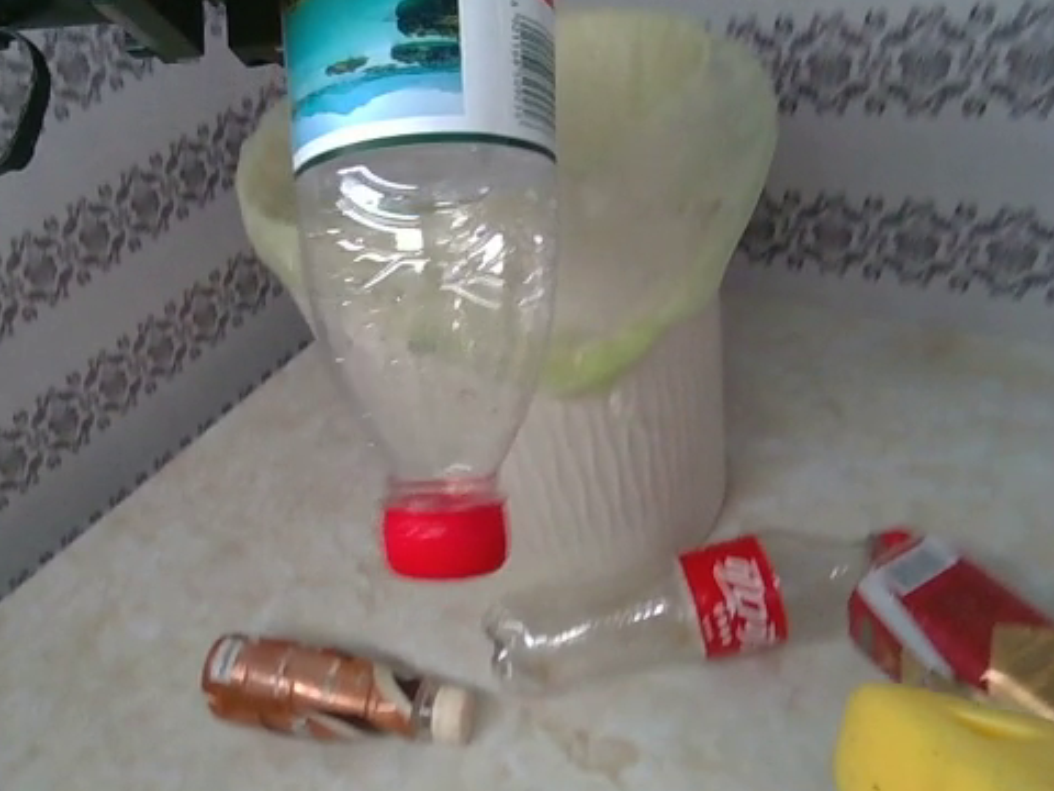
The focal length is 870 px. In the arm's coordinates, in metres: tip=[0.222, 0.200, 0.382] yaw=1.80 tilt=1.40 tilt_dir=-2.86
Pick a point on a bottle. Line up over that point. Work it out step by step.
Bottle: at (427, 196)
Spot straight below the gripper: below the picture
Offset right in the picture: about 0.006 m
Offset up in the picture: about 0.134 m
Picture right, in the arm's axes = (cos(yaw), sin(yaw)) = (cos(1.80), sin(1.80)) = (-0.227, 0.974)
Picture up, in the arm's axes = (-sin(yaw), cos(yaw)) = (-0.974, -0.227)
Move = offset right * picture right + offset up * picture up = 0.006 * (-0.227, 0.974) + 0.134 * (-0.974, -0.227) = (-0.132, -0.025) m
New position = tip + move = (0.222, 0.200) + (-0.132, -0.025) = (0.090, 0.175) m
Length of the move = sqrt((-0.132)^2 + (-0.025)^2) = 0.134 m
Lined up already (within 0.02 m)? 0.134 >= 0.02, so no
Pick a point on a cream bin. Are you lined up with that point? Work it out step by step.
Cream bin: at (637, 372)
Spot straight below the gripper: below the picture
Offset right in the picture: about 0.062 m
Offset up in the picture: about 0.307 m
Picture right, in the arm's axes = (cos(yaw), sin(yaw)) = (cos(1.80), sin(1.80)) = (-0.227, 0.974)
Picture up, in the arm's axes = (-sin(yaw), cos(yaw)) = (-0.974, -0.227)
Move = offset right * picture right + offset up * picture up = 0.062 * (-0.227, 0.974) + 0.307 * (-0.974, -0.227) = (-0.313, -0.009) m
New position = tip + move = (0.222, 0.200) + (-0.313, -0.009) = (-0.091, 0.191) m
Length of the move = sqrt((-0.313)^2 + (-0.009)^2) = 0.313 m
Lined up (within 0.02 m)? 0.313 >= 0.02, so no
